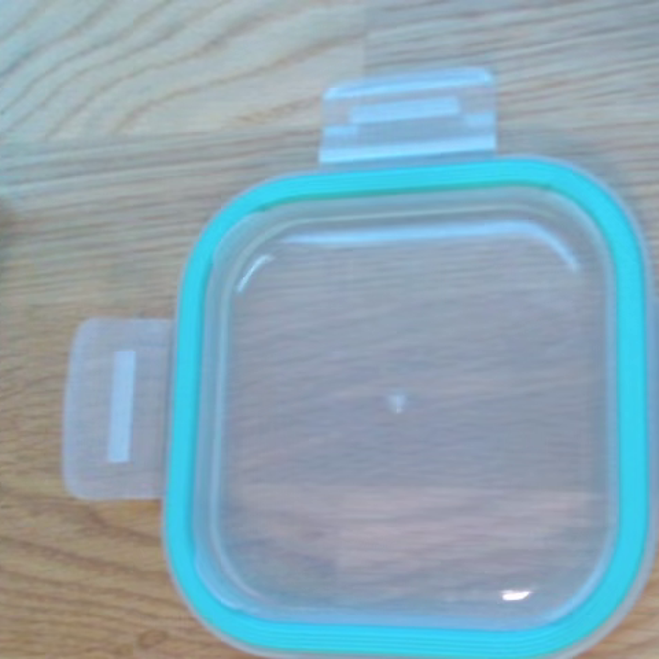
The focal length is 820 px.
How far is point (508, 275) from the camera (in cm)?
21.7
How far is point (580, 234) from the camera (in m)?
0.215
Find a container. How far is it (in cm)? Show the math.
Position in the image: (422, 404)
Edges: (199, 617), (627, 212)
Apparent span = √((627 − 199)² + (617 − 212)²) = 589 px
True span ≈ 14.9 cm
Distance = focal length × true span ÷ apparent span = 820 × 14.9 ÷ 589 = 20.7 cm
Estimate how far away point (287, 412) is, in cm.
22.4
